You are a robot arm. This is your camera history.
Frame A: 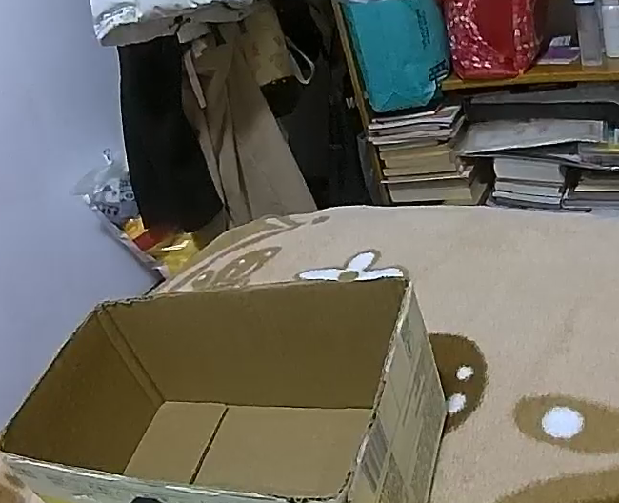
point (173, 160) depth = 1.265 m
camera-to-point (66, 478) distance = 0.289 m
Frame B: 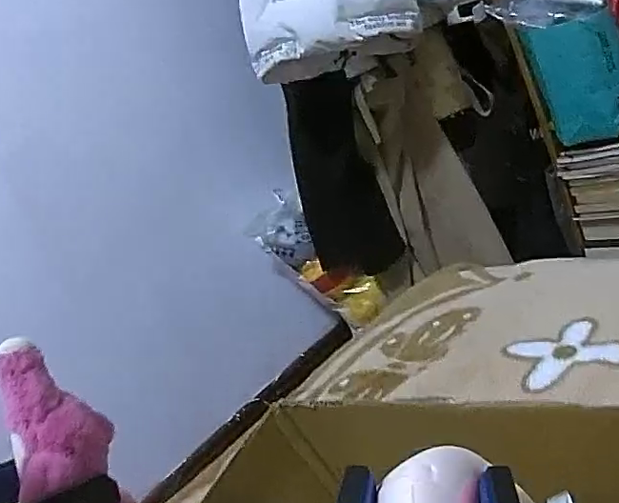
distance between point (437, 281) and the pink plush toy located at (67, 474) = 0.590 m
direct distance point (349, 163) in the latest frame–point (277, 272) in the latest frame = 0.385 m
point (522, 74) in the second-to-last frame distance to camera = 1.080 m
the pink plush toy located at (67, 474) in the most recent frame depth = 0.208 m
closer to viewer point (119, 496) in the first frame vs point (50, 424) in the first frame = Point (119, 496) in the first frame
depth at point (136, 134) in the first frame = 1.243 m
